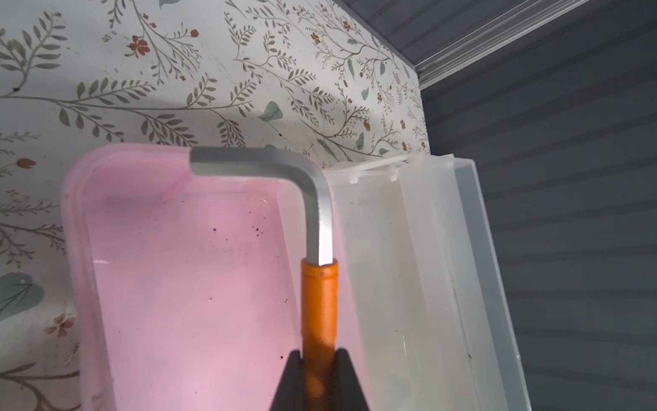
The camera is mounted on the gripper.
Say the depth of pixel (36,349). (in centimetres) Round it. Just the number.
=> 14
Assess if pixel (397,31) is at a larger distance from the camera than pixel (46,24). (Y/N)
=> Y
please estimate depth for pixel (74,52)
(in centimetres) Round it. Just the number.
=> 17
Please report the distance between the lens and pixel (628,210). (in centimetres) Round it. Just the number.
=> 43
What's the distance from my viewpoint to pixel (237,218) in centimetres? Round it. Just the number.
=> 23
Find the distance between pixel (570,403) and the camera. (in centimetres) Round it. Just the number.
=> 46
